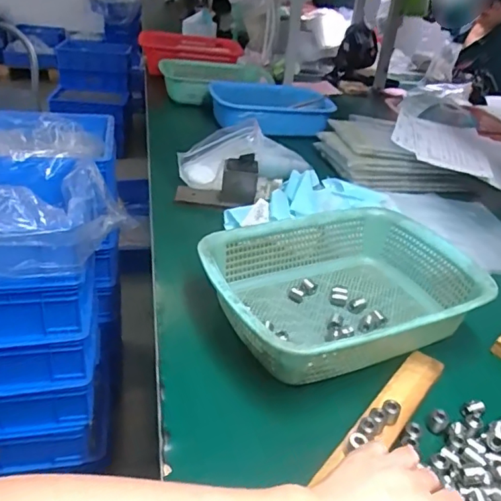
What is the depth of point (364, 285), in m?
0.545
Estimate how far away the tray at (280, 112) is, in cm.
123.0
